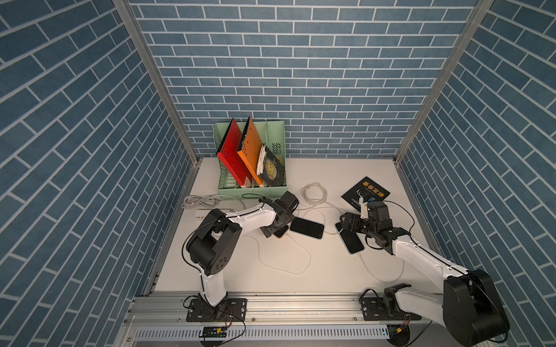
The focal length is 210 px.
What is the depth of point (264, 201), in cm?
69.0
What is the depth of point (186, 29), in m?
0.771
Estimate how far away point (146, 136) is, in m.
0.848
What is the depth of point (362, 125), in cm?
109.6
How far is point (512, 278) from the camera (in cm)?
63.8
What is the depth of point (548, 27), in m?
0.546
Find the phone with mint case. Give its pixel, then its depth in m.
(311, 228), 0.951 m
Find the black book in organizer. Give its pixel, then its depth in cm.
(270, 167), 98.5 cm
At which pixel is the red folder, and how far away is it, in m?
(227, 150), 0.864 m
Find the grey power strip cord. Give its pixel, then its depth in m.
(190, 201), 1.016 m
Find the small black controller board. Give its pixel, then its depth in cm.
(220, 331), 73.2 cm
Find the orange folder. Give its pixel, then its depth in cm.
(250, 146), 95.7 cm
